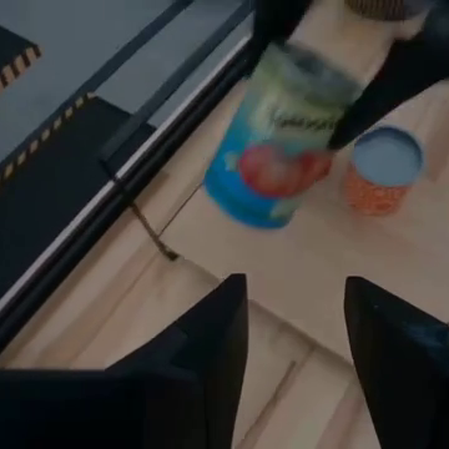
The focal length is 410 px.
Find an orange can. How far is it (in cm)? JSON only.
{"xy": [387, 160], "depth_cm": 34.7}
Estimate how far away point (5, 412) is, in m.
0.035
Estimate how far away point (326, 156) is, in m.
0.227
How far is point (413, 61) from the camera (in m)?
0.175
